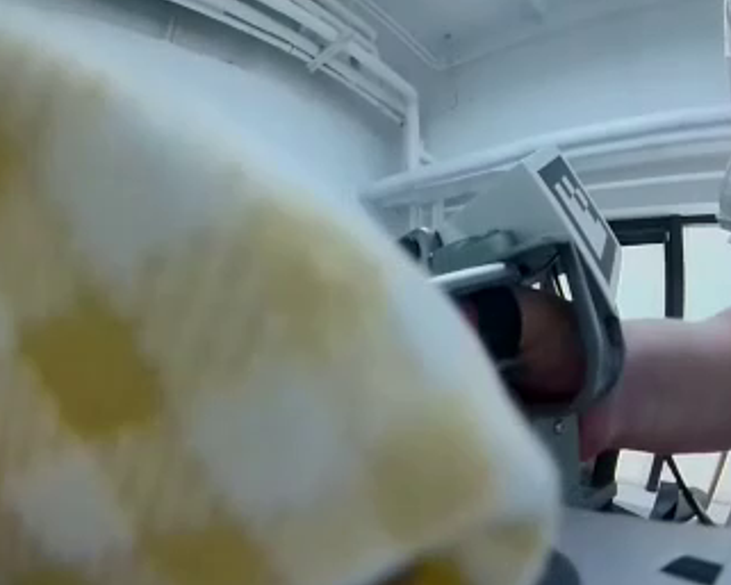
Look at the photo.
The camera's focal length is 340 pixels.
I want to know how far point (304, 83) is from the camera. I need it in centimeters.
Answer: Along the camera's viewing axis, point (304, 83) is 242.2 cm out.
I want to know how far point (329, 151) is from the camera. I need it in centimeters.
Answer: Along the camera's viewing axis, point (329, 151) is 257.1 cm out.
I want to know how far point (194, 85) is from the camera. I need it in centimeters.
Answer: Along the camera's viewing axis, point (194, 85) is 175.1 cm out.
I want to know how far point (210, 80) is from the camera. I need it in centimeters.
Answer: Along the camera's viewing axis, point (210, 80) is 183.3 cm out.
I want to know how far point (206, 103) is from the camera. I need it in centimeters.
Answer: Along the camera's viewing axis, point (206, 103) is 180.4 cm out.
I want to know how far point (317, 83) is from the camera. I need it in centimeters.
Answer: Along the camera's viewing axis, point (317, 83) is 252.4 cm out.
